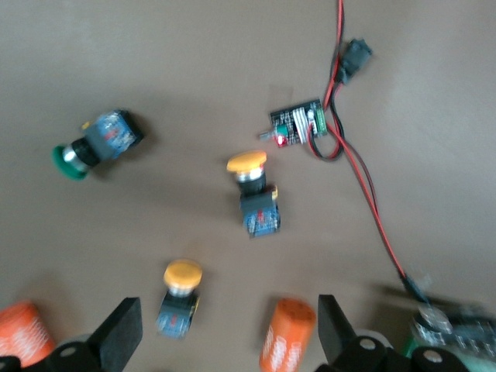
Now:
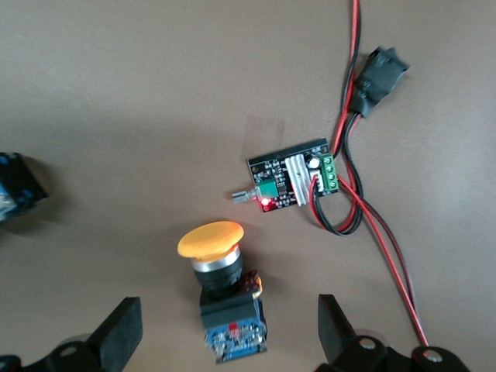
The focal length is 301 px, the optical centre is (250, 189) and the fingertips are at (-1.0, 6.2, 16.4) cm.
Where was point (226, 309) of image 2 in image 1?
[256, 202]
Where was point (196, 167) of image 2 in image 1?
[236, 117]
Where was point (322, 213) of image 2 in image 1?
[317, 148]
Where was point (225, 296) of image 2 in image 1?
[256, 193]
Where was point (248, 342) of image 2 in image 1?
[268, 225]
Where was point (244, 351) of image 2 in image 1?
[266, 231]
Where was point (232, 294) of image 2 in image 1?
[260, 193]
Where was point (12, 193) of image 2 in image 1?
[132, 132]
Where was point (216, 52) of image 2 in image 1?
[249, 42]
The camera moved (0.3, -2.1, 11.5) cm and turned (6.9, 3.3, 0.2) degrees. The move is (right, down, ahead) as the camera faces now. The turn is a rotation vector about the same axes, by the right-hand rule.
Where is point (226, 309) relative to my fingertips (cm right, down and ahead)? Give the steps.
In image 1: (256, 202)
Lens distortion: small
Corrected for the turn = (256, 202) rotated by (-6.9, -3.3, -0.2) degrees = (239, 239)
Shift in y = 239 − 309 = -70 px
Pixels from centre = 239 − 189 = 50 px
Depth = (focal length × move down − pixels from centre × move ahead) / shift = (301 × (-2.1) − 50 × 11.5) / (-70) = (-632.1 − 575) / (-70) = -1207.1 / (-70) = 17.2 cm
Right of the camera = (x − centre x) × depth / focal length = (226 − 250) × 17.2 / 301 = -1.4 cm
Down from the camera = (y − centre y) × depth / focal length = (309 − 189) × 17.2 / 301 = 6.9 cm
Offset = (right, down, depth) − fingertips = (-1.4, 6.9, 17.2) − (-1.0, 6.2, 16.4) = (-0.4, 0.7, 0.8) cm
Between the fingers? maybe
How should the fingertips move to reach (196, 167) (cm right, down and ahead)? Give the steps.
In image 1: (236, 117)
Lens distortion: small
Corrected for the turn = (236, 117) rotated by (-6.9, -3.3, -0.2) degrees = (219, 154)
Shift in x = 219 − 196 = 23 px
Pixels from centre = 219 − 250 = -31 px
Depth = (focal length × move right − pixels from centre × move ahead) / shift = (301 × 0.3 − (-31) × 11.5) / 23 = (90.3 − (-356.5)) / 23 = 446.8 / 23 = 19.4 cm
Right of the camera = (x − centre x) × depth / focal length = (196 − 250) × 19.4 / 301 = -3.5 cm
Down from the camera = (y − centre y) × depth / focal length = (167 − 189) × 19.4 / 301 = -1.4 cm
Offset = (right, down, depth) − fingertips = (-3.5, -1.4, 19.4) − (-1.0, 6.2, 16.4) = (-2.5, -7.6, 3.0) cm
Between the fingers? no
